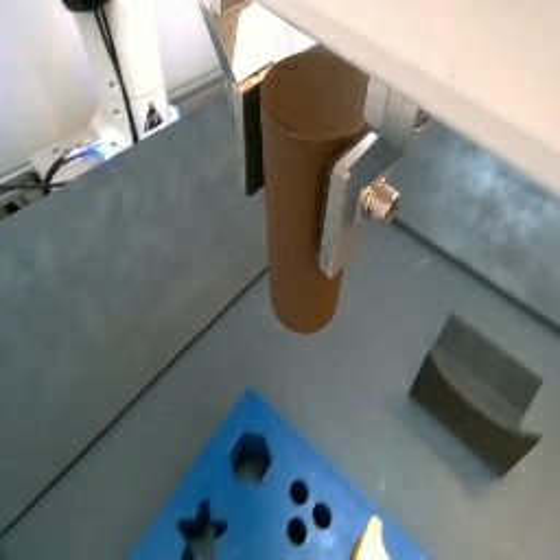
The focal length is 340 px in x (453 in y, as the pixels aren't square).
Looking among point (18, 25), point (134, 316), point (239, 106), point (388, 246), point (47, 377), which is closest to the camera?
point (239, 106)

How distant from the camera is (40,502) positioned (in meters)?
0.369

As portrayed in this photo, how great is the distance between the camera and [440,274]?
1.846ft

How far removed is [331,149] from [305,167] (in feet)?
0.033

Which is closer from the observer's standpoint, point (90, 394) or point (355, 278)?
point (90, 394)

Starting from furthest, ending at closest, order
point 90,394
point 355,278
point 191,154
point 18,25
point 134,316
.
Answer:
1. point 18,25
2. point 355,278
3. point 191,154
4. point 134,316
5. point 90,394

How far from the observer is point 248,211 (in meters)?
0.534

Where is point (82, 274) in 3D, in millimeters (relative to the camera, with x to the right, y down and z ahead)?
(-225, -7, 399)

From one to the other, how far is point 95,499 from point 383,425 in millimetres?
339

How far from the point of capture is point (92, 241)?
40.8 centimetres

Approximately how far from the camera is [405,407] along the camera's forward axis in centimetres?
43.7

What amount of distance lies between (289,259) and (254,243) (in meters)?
0.385

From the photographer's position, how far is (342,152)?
0.388 ft

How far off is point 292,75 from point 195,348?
0.389m

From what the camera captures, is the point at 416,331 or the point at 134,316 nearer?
the point at 134,316

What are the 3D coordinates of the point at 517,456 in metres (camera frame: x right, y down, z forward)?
(0.263, 0.140, 0.365)

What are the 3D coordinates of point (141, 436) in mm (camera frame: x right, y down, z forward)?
(-159, 139, 409)

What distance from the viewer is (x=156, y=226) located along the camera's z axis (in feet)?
1.484

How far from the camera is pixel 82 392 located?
395 mm

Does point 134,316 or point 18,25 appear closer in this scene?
point 134,316

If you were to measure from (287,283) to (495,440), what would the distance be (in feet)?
1.128

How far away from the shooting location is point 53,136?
798 millimetres

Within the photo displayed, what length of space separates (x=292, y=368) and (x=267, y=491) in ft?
0.492
